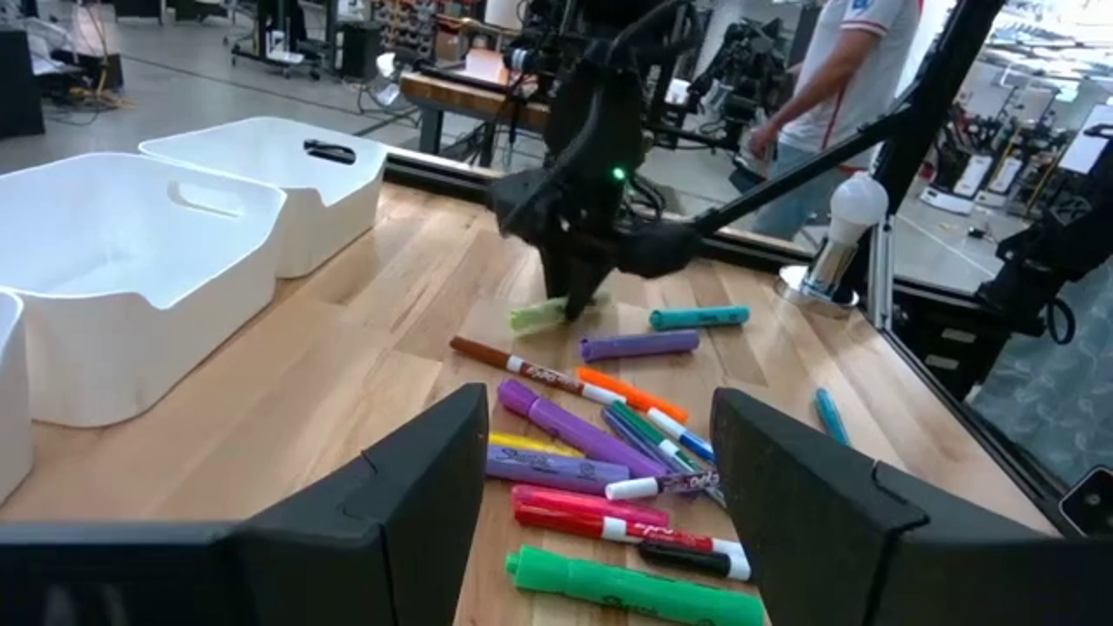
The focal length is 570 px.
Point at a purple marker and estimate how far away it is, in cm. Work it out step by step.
Location: (553, 419)
Opposite edges: (499, 389), (650, 475)
Apparent size = sqrt((650 - 499)^2 + (475 - 389)^2) = 174 px
Real size ≈ 11.2 cm
Depth = focal length * real size / apparent size = 570 * 11.2 / 174 = 36.7 cm
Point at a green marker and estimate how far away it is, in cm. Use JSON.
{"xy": [654, 597], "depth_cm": 25.5}
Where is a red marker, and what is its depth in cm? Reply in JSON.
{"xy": [585, 524], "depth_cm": 28.9}
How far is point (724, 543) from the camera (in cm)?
28.8
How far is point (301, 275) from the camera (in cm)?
47.0
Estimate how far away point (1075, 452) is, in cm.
201.1
